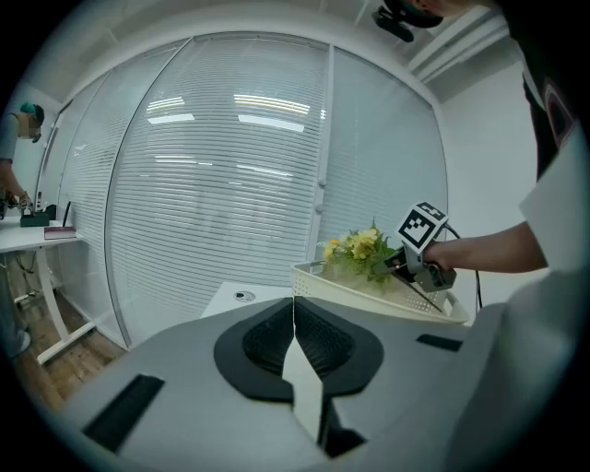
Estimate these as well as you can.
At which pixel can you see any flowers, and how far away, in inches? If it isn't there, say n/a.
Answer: (x=360, y=251), 12.8 inches
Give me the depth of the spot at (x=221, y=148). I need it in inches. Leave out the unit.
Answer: 18.6
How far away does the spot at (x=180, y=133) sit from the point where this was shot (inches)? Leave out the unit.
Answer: 16.8
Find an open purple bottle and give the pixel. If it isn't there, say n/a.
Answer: n/a
